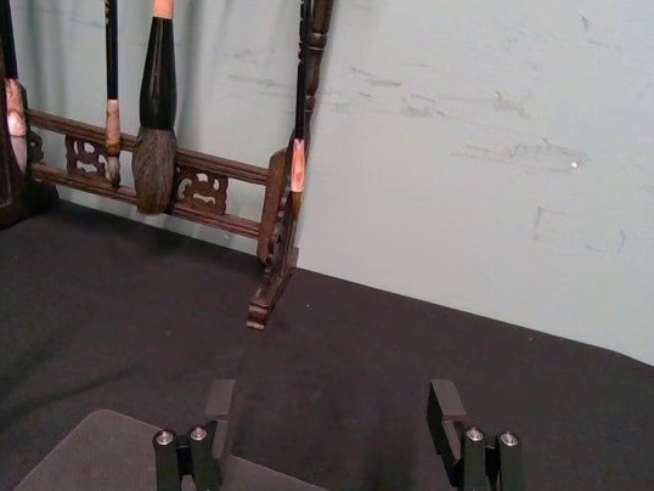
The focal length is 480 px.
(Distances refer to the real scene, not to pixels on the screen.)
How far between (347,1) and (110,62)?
172mm

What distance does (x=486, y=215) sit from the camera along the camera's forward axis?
38.3 centimetres

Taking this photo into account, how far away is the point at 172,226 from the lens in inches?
17.97

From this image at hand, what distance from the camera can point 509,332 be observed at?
405 mm

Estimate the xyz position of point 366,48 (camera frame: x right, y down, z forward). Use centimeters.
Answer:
(2.9, -14.5, 34.9)

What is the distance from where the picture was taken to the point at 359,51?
1.154ft

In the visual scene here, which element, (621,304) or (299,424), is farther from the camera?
(621,304)

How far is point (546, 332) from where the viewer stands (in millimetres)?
412

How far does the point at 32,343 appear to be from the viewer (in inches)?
11.96

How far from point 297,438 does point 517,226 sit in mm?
234

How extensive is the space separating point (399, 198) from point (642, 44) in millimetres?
189

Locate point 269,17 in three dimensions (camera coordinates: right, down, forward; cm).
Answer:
(-4.3, -17.2, 35.7)

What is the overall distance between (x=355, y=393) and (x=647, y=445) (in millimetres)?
197

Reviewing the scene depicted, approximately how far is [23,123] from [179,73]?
0.128 m

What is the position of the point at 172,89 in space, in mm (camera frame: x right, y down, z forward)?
(-106, -107, 324)

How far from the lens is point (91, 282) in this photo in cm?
36.9

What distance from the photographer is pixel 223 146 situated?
1.346 feet

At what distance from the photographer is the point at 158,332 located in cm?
33.4

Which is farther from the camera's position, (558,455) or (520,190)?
(520,190)

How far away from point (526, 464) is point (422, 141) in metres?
0.231

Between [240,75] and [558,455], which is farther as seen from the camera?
[240,75]
